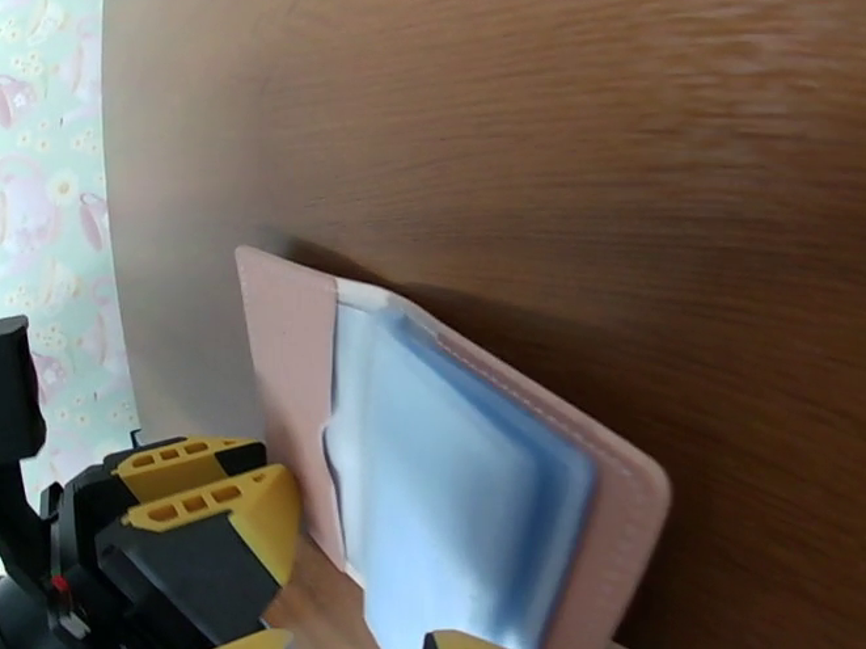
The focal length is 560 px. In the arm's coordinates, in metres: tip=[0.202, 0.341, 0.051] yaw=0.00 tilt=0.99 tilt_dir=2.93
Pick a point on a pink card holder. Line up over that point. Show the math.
Pink card holder: at (291, 299)
Going straight down, the gripper lands at: (507, 574)
Error right in the picture: about -0.091 m
Error up in the picture: about 0.041 m
Picture right, in the arm's axes = (cos(yaw), sin(yaw)) = (cos(0.00), sin(0.00)) = (1.000, 0.000)
Picture up, in the arm's axes = (-sin(yaw), cos(yaw)) = (0.000, 1.000)
Move = error right * picture right + error up * picture up = -0.091 * (1.000, 0.000) + 0.041 * (0.000, 1.000) = (-0.091, 0.041) m
New position = tip + move = (0.202, 0.341) + (-0.091, 0.041) = (0.111, 0.382) m
Length of the move = sqrt((-0.091)^2 + 0.041^2) = 0.100 m
Lined up already (within 0.02 m)? 0.100 >= 0.02, so no
